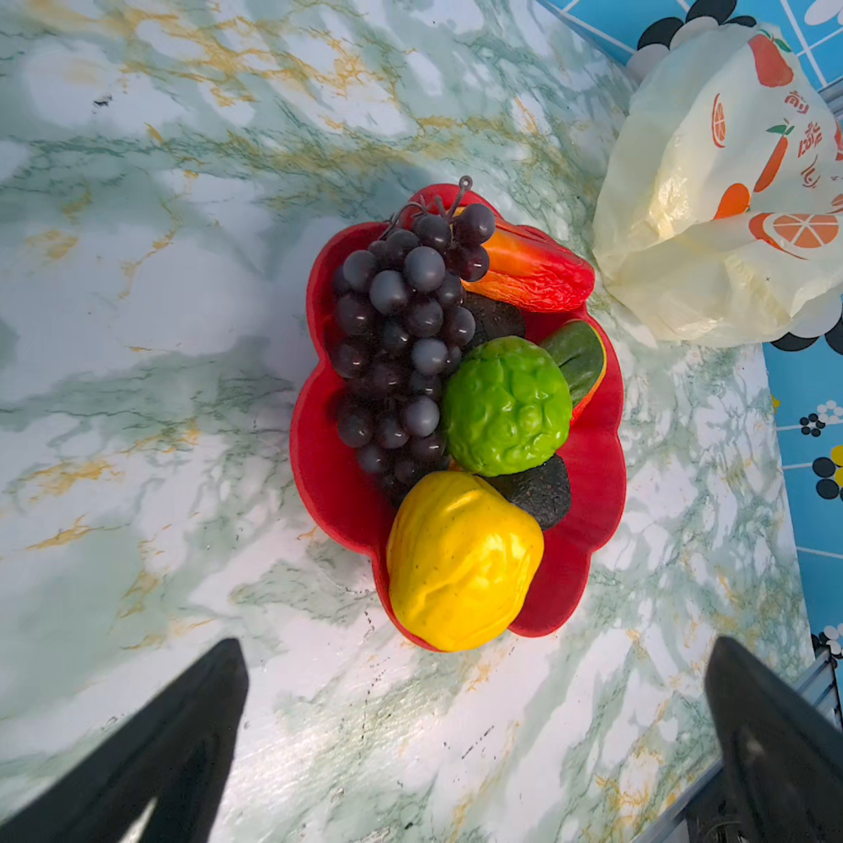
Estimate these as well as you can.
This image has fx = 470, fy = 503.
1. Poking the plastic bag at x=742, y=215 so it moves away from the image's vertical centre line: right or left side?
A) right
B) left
B)
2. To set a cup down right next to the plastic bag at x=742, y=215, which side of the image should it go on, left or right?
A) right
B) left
A)
